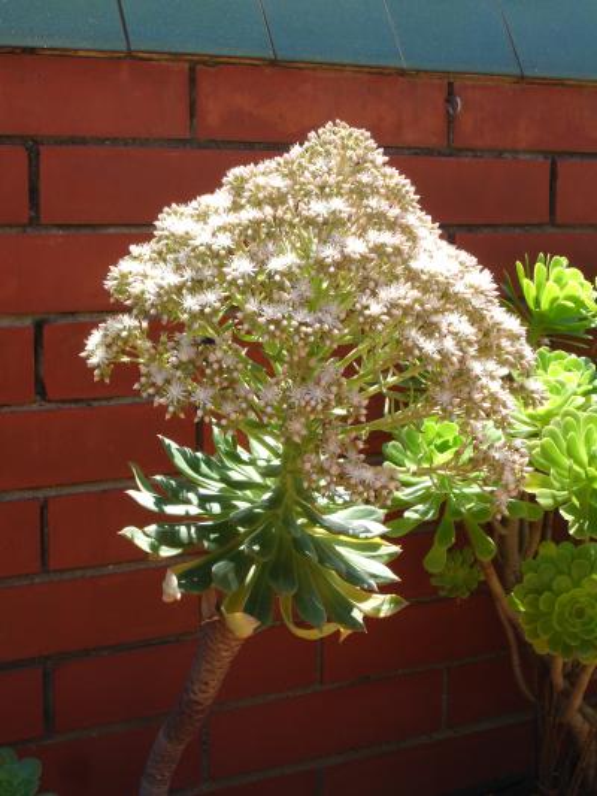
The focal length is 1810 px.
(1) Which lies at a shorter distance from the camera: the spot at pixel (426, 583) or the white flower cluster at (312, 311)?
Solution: The closer one is the white flower cluster at (312, 311).
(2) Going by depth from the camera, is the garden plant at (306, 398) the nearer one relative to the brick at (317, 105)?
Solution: yes
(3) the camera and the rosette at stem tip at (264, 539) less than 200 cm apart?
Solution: yes
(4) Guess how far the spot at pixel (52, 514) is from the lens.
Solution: That's 169.8 cm.
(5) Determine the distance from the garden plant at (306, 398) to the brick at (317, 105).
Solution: Roughly 53.0 cm.
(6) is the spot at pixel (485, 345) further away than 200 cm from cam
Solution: no
